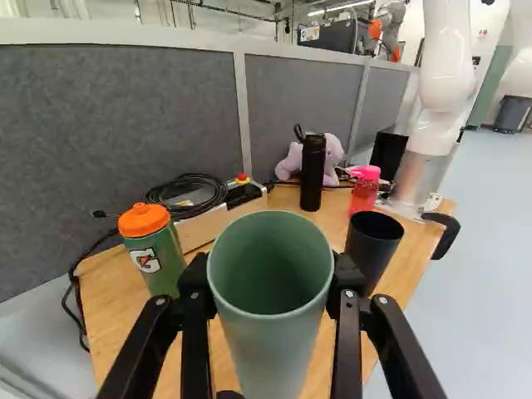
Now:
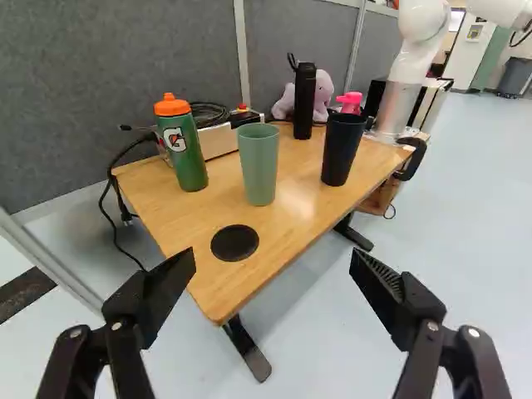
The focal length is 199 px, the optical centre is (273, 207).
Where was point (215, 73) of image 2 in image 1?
[213, 141]
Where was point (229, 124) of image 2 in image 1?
[224, 205]
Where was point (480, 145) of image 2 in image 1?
[488, 186]
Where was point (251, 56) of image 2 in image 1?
[253, 121]
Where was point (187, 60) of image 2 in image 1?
[180, 131]
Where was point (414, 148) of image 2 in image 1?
[444, 226]
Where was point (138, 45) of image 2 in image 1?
[121, 121]
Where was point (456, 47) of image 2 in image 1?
hidden
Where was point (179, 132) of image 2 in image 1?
[150, 253]
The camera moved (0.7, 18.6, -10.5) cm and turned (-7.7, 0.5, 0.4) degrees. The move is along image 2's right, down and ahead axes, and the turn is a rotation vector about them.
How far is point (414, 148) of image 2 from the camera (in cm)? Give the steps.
In image 1: (444, 226)
Lens distortion: small
With the camera's turn undone = (444, 226) rotated by (7.7, -0.5, -0.4) degrees = (440, 198)
Shift in y = 198 - 148 = 50 px
Pixels from centre = 198 - 207 = -9 px
Depth = (focal length · move down - pixels from centre · move ahead) / shift = (199 · 18.6 - (-9) · (-10.5)) / 50 = (3701.4 - 94.5) / 50 = 3606.9 / 50 = 72.1 cm
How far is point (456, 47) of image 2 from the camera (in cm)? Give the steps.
In image 1: hidden, so can't triangulate
Estimated depth ≈ 476.4 cm
